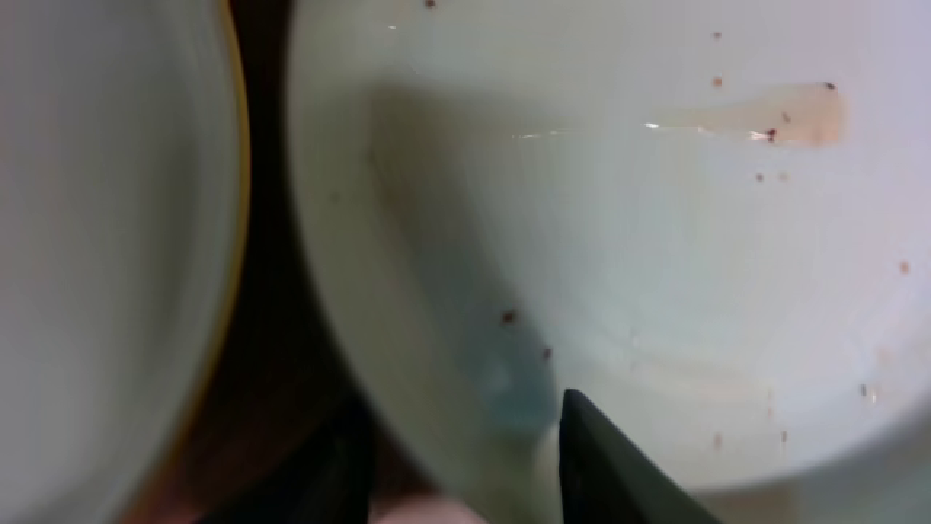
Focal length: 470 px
(1) The plate near (124,187): lateral and vertical shift needed to align the TCP? Answer in mm.
Solution: left 62 millimetres, up 47 millimetres
(2) What's the remaining forward stroke to the plate near (124,187)? Answer in mm.
Solution: approx. 12 millimetres
